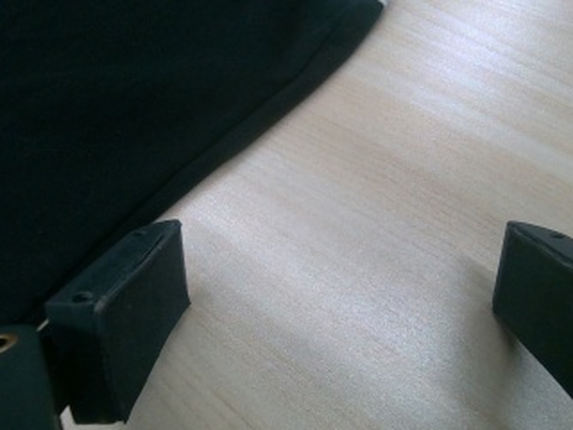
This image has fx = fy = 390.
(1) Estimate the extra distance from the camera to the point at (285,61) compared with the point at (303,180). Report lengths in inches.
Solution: 0.8 inches
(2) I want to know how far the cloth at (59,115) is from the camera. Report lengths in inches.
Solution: 5.4 inches
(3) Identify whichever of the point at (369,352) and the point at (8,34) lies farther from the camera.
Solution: The point at (8,34)
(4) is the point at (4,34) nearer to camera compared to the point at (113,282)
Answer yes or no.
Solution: No
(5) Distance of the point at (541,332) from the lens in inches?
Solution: 2.9 inches
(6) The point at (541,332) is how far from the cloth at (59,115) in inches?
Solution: 6.1 inches
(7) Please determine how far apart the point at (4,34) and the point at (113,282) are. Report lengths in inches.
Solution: 5.8 inches
